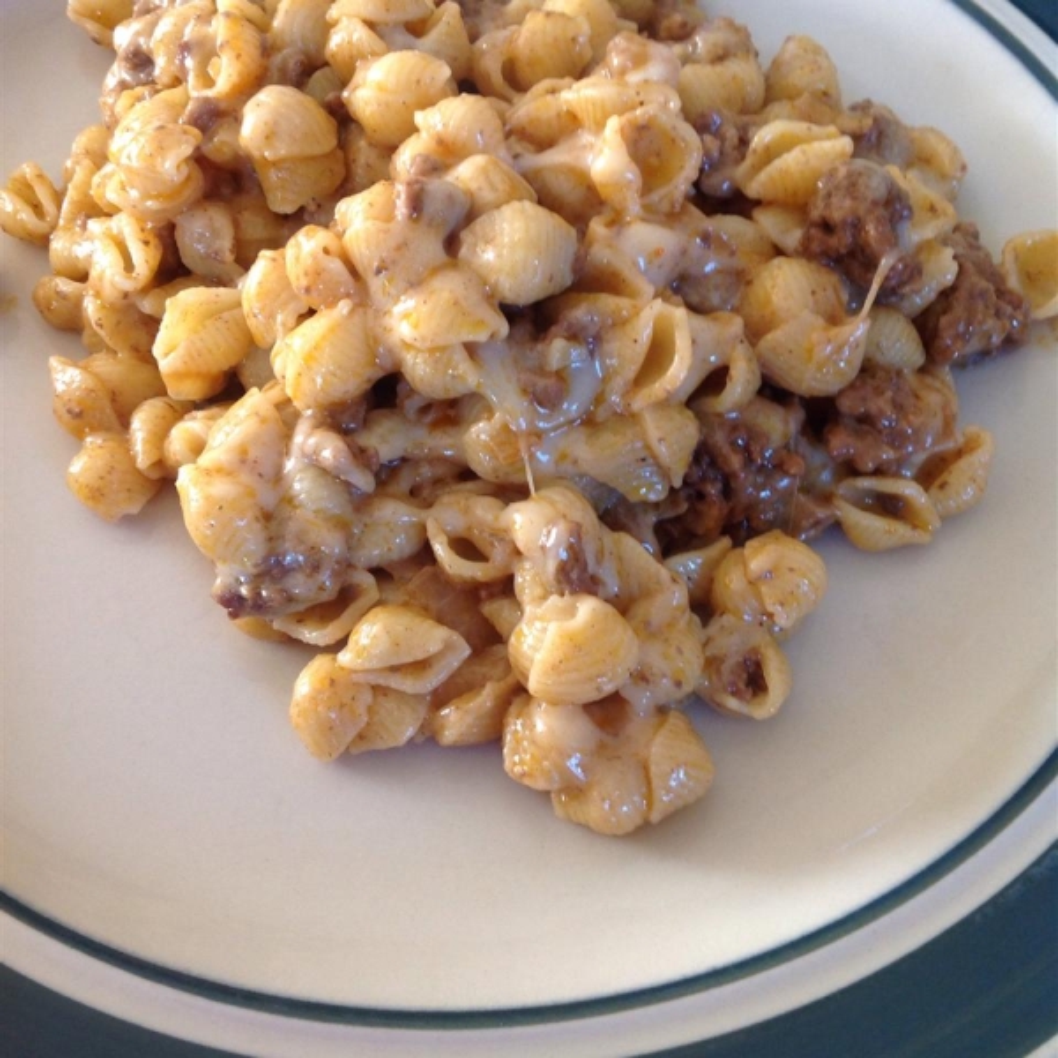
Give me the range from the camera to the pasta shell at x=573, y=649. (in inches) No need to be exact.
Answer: 11 in.
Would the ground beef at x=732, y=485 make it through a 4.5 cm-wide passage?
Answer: Yep.
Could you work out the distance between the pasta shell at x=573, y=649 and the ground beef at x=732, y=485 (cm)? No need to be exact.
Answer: 5 cm.
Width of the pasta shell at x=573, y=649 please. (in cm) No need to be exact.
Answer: 2 cm.
